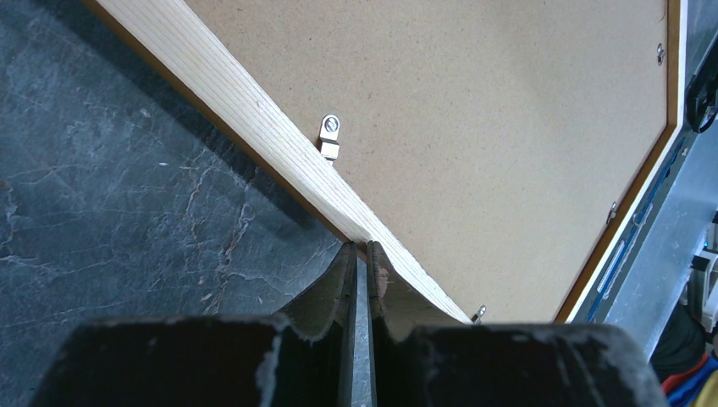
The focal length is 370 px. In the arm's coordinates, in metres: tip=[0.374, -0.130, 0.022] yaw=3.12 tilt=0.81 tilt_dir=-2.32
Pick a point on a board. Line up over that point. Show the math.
Board: at (497, 99)
Going straight down, the gripper lands at: (349, 244)
Gap right in the picture ≈ 0.095 m
Gap up in the picture ≈ 0.057 m
Picture right, in the arm's axes = (cos(yaw), sin(yaw)) = (cos(3.12), sin(3.12)) = (-1.000, 0.022)
Picture up, in the arm's axes = (-sin(yaw), cos(yaw)) = (-0.022, -1.000)
Move = gap right × picture right + gap up × picture up = 0.095 × (-1.000, 0.022) + 0.057 × (-0.022, -1.000) = (-0.096, -0.055) m
Goal = tip + move = (0.374, -0.130) + (-0.096, -0.055) = (0.278, -0.185) m
Distance to move = √((-0.096)² + (-0.055)²) = 0.111 m
Lined up before moving (within 0.02 m)? 0.111 ≥ 0.02, so no
